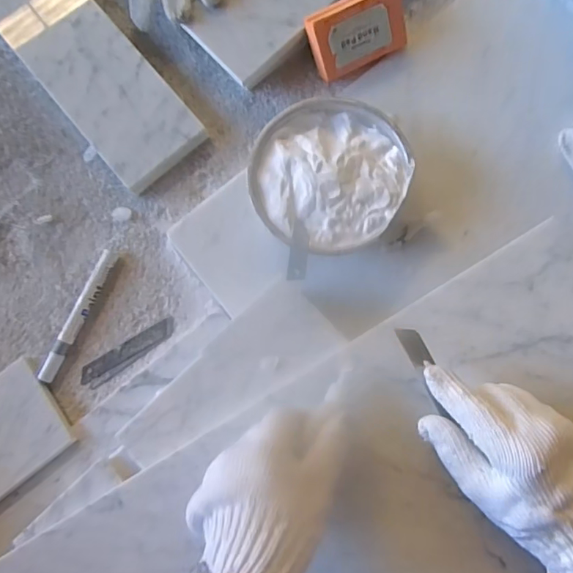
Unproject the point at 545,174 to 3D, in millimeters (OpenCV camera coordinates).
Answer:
(256, -111, 478)

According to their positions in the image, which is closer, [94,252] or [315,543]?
[315,543]

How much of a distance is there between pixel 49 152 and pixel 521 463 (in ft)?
1.753

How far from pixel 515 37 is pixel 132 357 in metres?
0.515

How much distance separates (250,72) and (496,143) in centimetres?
25.7

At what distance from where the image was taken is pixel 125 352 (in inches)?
19.72

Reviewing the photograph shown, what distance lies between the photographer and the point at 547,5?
505 millimetres

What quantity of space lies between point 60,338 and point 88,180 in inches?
6.69

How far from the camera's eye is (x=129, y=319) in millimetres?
507

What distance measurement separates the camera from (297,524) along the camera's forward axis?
1.023ft

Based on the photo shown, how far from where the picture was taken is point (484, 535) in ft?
1.257

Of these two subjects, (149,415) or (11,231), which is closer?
(149,415)

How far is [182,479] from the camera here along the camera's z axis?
0.407m

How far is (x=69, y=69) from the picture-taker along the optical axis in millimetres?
528

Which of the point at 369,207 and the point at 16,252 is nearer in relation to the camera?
the point at 369,207

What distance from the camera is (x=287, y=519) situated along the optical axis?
311 millimetres

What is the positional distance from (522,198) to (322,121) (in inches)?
8.42

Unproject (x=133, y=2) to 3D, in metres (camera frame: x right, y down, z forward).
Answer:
(-0.157, -0.292, 0.515)

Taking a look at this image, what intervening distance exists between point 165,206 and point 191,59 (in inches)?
6.55

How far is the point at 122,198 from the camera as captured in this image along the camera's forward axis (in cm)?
52.7

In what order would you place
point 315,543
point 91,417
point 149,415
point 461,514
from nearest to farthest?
1. point 315,543
2. point 461,514
3. point 149,415
4. point 91,417

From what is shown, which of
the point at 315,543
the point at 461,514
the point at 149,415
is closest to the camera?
the point at 315,543

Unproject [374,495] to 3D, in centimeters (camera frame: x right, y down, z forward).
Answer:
(7.1, 17.0, 39.4)
